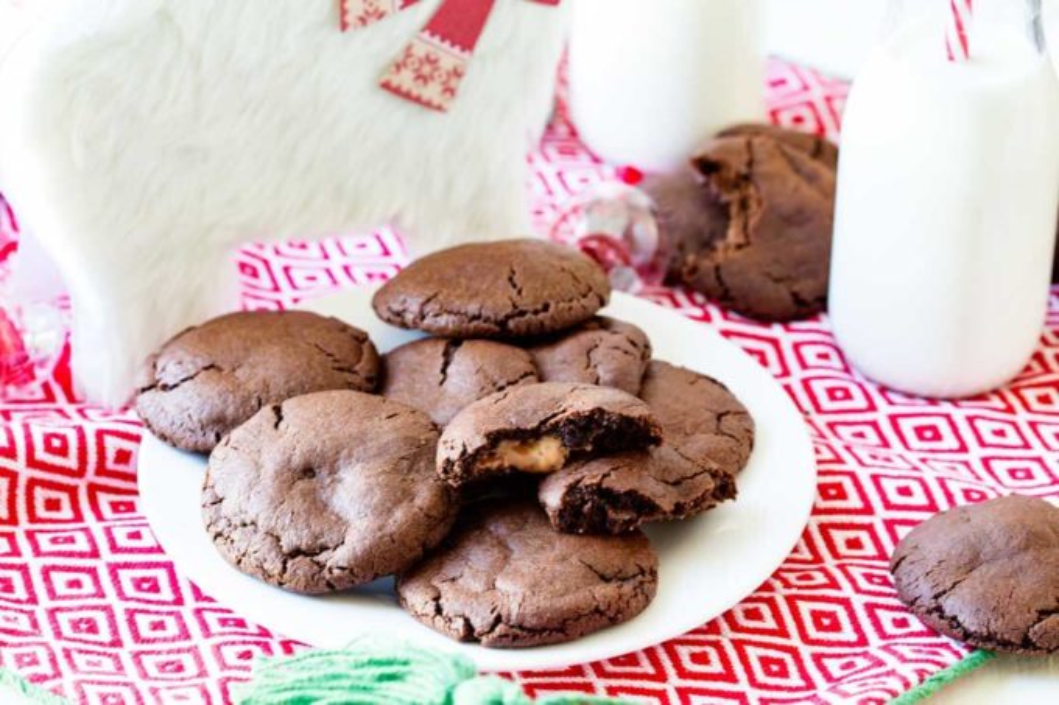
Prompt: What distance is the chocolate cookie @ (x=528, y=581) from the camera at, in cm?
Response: ~75.9 centimeters

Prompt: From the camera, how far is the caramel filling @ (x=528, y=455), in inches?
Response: ~30.7 inches

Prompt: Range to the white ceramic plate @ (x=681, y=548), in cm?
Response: ~80.6 centimeters

